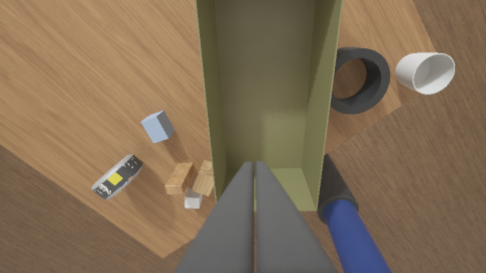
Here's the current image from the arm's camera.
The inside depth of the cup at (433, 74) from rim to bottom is 44 millimetres.
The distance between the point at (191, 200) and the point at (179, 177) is 77 millimetres.
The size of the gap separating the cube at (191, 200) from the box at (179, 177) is 44 millimetres.
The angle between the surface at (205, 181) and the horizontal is 1°.
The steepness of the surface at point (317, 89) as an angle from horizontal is 90°.
